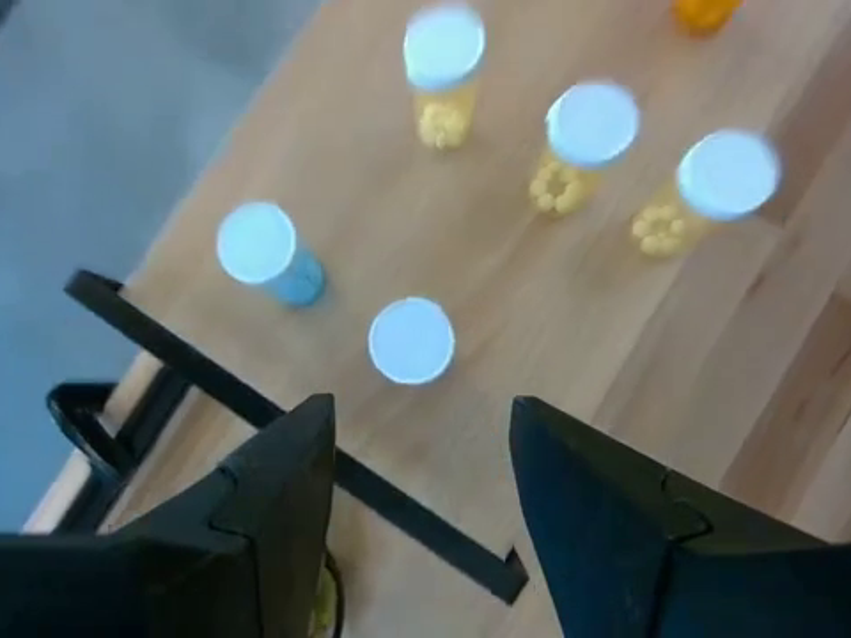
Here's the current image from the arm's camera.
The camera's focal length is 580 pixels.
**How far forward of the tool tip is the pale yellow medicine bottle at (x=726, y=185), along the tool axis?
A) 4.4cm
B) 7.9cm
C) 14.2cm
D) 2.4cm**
B)

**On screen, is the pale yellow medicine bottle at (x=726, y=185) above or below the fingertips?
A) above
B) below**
A)

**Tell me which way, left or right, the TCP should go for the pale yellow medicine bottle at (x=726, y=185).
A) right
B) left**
A)

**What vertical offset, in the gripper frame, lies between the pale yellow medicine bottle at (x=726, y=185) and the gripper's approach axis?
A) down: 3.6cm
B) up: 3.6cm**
B)

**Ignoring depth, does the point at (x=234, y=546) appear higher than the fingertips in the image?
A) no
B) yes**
A)

